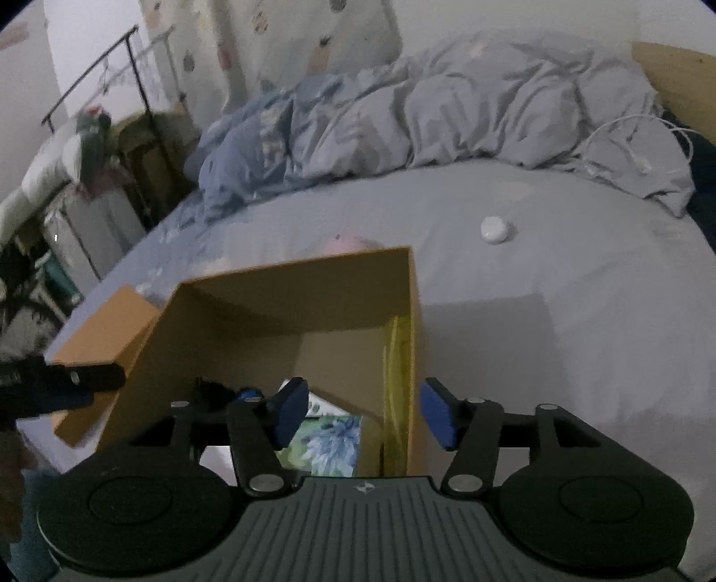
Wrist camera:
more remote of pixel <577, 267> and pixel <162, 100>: pixel <162, 100>
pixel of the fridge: fridge not found
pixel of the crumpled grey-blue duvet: <448, 112>
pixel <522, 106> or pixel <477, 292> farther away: pixel <522, 106>
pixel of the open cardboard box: <291, 273>
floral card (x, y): <331, 439>
